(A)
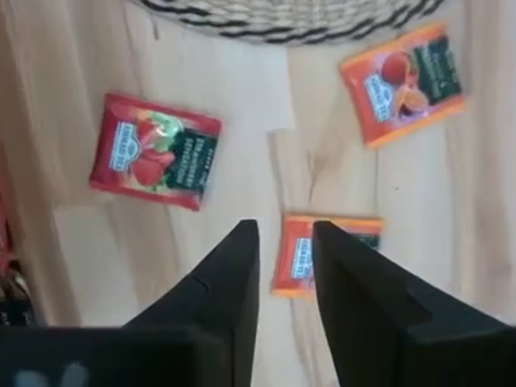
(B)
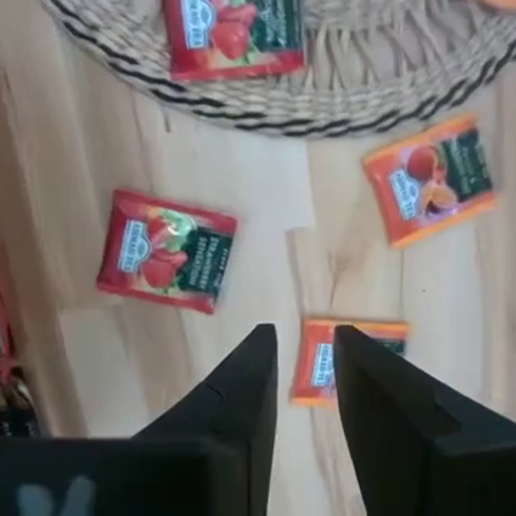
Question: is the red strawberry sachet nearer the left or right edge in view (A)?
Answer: Left.

